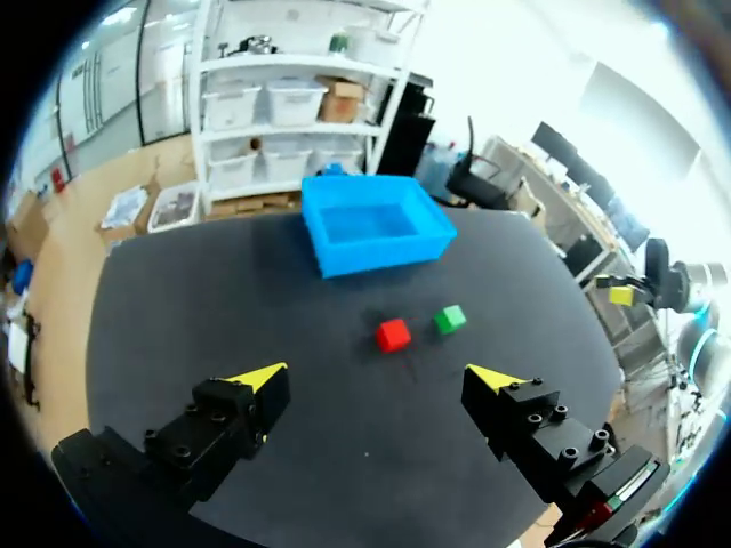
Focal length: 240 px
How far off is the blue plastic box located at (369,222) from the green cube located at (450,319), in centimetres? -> about 23.5 centimetres
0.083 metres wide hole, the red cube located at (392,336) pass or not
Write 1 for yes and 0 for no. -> 1
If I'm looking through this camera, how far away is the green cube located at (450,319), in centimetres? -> about 33.0 centimetres
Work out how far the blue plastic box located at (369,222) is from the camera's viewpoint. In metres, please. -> about 0.448 metres
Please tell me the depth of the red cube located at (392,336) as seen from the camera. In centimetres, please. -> about 29.0 centimetres
